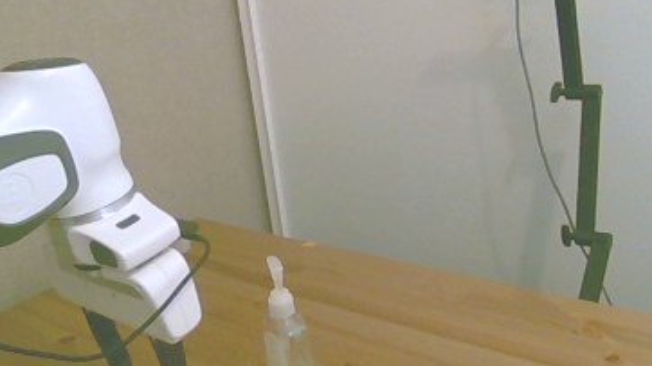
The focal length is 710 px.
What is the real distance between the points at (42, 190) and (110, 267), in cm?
10.3
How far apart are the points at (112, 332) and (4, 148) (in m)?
0.277
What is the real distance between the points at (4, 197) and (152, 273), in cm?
13.8
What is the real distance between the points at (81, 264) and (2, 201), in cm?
13.7
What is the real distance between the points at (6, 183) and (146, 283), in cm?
14.3
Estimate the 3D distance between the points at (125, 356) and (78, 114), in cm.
29.2
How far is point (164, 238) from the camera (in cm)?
61.7
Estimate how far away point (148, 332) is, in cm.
66.2
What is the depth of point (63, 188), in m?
0.573
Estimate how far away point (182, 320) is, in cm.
62.2
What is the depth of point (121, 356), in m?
0.747
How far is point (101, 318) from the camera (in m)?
0.725
